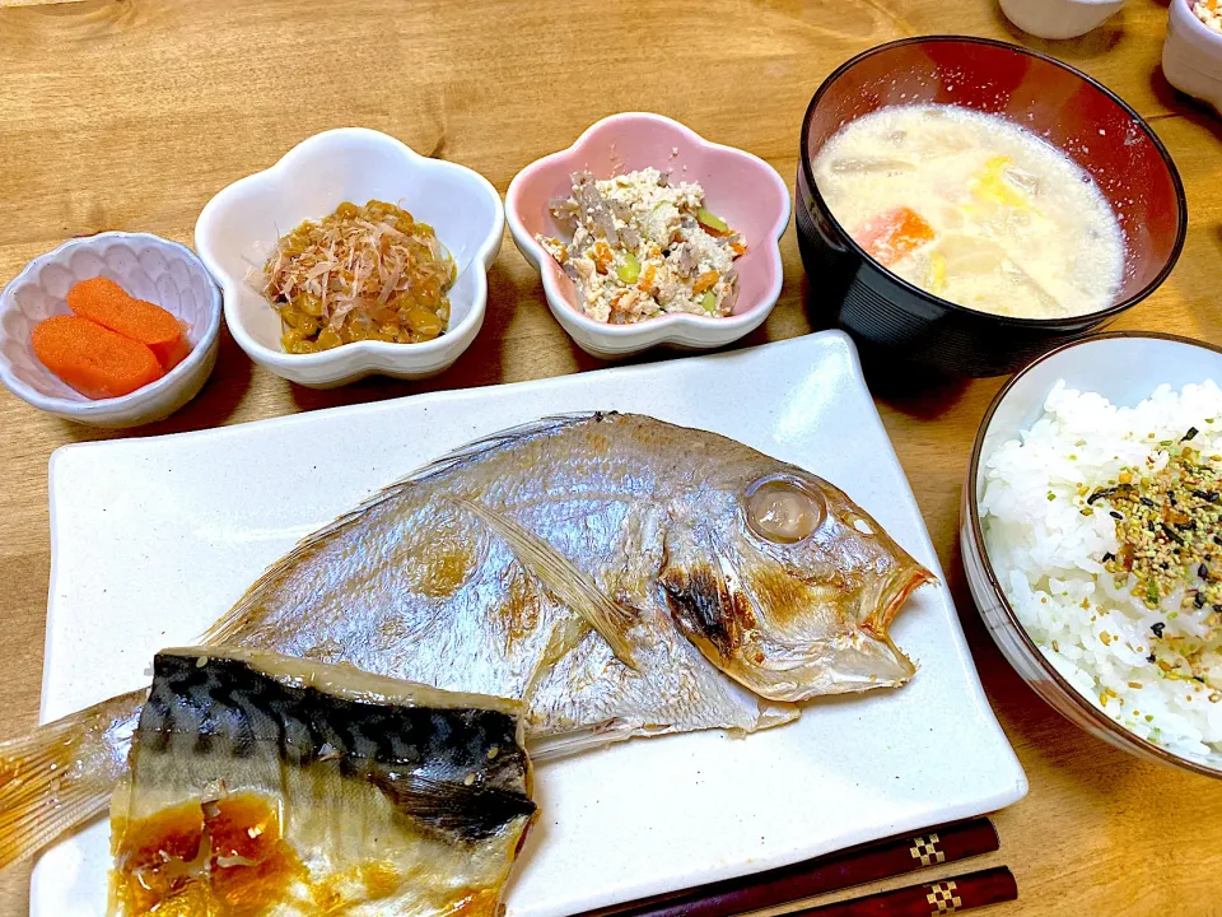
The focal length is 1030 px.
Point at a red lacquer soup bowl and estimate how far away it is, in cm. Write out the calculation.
Location: (1030, 108)
Endpoints: (805, 254), (1160, 143)
Size in the image = sqrt((1160 - 805)^2 + (254 - 143)^2) = 372 px
True size ≈ 11.4 cm
Distance from the camera = focal length * true size / size in the image = 1030 * 11.4 / 372 = 31.6 cm
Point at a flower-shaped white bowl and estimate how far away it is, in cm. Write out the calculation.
Location: (320, 196)
Endpoints: (203, 257), (503, 232)
Size in the image = sqrt((503 - 203)^2 + (257 - 232)^2) = 301 px
True size ≈ 9.4 cm
Distance from the camera = focal length * true size / size in the image = 1030 * 9.4 / 301 = 32.2 cm
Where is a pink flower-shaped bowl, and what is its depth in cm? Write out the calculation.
Location: (684, 161)
Endpoints: (505, 199), (778, 250)
Size in the image = sqrt((778 - 505)^2 + (250 - 199)^2) = 278 px
True size ≈ 8.9 cm
Distance from the camera = focal length * true size / size in the image = 1030 * 8.9 / 278 = 33.0 cm
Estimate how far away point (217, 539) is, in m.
0.28
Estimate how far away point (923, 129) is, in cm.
33.8
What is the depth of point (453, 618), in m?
0.26
